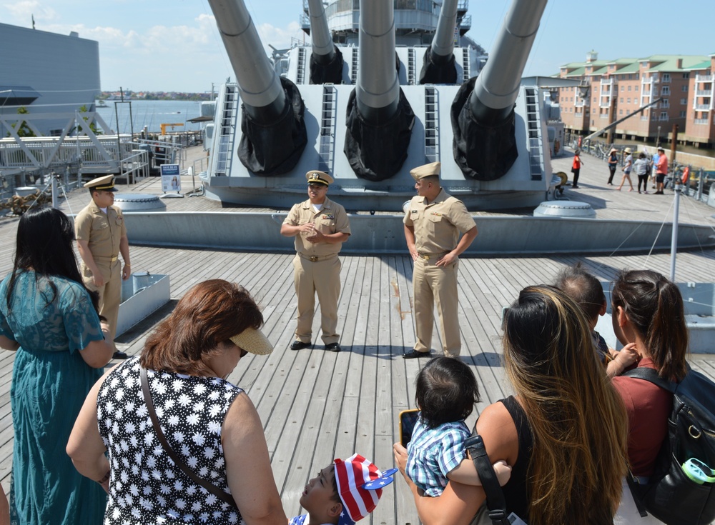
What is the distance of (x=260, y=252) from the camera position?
8.16 m

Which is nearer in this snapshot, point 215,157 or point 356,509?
point 356,509

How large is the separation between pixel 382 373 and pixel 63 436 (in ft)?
8.16

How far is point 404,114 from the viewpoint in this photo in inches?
352

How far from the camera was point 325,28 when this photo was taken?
1162cm

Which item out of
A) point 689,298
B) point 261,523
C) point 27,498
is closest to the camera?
point 261,523

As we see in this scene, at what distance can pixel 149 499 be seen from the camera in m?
1.55

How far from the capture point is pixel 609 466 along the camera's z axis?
1555 mm

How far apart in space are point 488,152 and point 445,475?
7575 millimetres

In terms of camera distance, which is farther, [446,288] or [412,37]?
[412,37]

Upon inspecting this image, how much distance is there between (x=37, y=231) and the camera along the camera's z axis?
7.58 ft

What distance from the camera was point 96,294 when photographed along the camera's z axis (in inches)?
102

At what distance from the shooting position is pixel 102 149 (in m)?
18.1

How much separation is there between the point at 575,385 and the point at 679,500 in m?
0.50

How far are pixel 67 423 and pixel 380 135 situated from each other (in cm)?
694

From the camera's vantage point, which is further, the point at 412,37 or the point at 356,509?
the point at 412,37

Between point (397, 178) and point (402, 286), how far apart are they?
2.87 metres

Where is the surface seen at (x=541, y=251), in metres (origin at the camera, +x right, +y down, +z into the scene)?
(2.26, -0.14, 8.19)

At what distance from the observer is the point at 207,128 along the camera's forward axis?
11.4 meters

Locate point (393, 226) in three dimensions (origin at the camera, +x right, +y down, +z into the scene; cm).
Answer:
(43, -43, 791)

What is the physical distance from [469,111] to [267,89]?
2619 mm

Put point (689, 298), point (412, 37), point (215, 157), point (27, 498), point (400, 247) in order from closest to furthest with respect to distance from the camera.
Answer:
point (27, 498)
point (689, 298)
point (400, 247)
point (215, 157)
point (412, 37)

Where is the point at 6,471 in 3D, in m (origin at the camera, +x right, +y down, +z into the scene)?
(-1.65, 0.98, 3.13)
